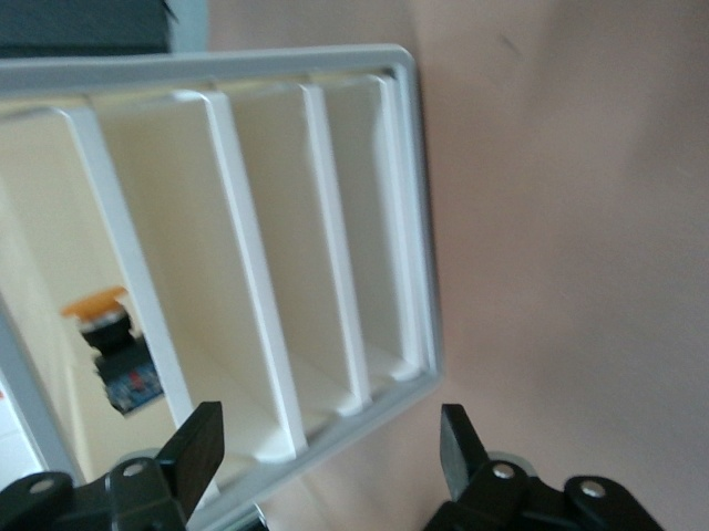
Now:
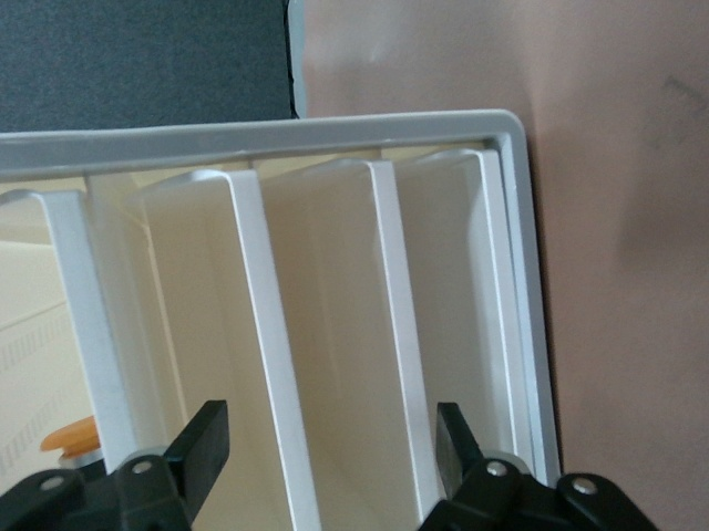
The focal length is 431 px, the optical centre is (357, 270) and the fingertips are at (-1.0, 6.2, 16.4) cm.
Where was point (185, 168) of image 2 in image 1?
[166, 90]
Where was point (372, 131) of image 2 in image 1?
[305, 60]
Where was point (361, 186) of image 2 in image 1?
[298, 107]
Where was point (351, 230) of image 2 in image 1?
[287, 141]
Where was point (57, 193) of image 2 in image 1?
[74, 109]
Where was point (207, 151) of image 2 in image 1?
[183, 75]
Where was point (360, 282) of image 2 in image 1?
[295, 183]
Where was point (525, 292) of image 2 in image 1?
[415, 191]
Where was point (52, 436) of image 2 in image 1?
[71, 304]
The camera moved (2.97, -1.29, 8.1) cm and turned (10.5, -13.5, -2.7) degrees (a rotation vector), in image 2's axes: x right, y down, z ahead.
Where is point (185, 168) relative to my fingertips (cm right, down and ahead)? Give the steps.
In image 1: (166, 90)
Lens distortion: small
Without the rotation = (166, 90) rotated by (-10.5, 13.5, 2.7) degrees = (291, 181)
Disparity in x = 291 - 185 = 106 px
Pixels from centre = 291 - 357 = -66 px
Depth = (focal length × move right - pixels from centre × move ahead) / disparity = (431 × 2.97 - (-66) × 8.1) / 106 = (1280.07 - (-534.6)) / 106 = 1814.67 / 106 = 17.1 cm
Right of the camera = (x - centre x) × depth / focal length = (185 - 357) × 17.1 / 431 = -6.8 cm
Down from the camera = (y - centre y) × depth / focal length = (168 - 270) × 17.1 / 431 = -4.0 cm
Offset = (right, down, depth) - fingertips = (-6.8, -4.0, 17.1) - (-1.0, 6.2, 16.4) = (-5.8, -10.2, 0.7) cm
Between the fingers? no
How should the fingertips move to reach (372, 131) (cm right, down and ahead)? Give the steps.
In image 1: (305, 60)
Lens distortion: small
Without the rotation = (305, 60) rotated by (-10.5, 13.5, 2.7) degrees = (415, 151)
Disparity in x = 415 - 372 = 43 px
Pixels from centre = 415 - 357 = 58 px
Depth = (focal length × move right - pixels from centre × move ahead) / disparity = (431 × 2.97 - 58 × 8.1) / 43 = (1280.07 - 469.8) / 43 = 810.27 / 43 = 18.8 cm
Right of the camera = (x - centre x) × depth / focal length = (372 - 357) × 18.8 / 431 = 0.7 cm
Down from the camera = (y - centre y) × depth / focal length = (131 - 270) × 18.8 / 431 = -6.1 cm
Offset = (right, down, depth) - fingertips = (0.7, -6.1, 18.8) - (-1.0, 6.2, 16.4) = (1.7, -12.3, 2.4) cm
Between the fingers? no
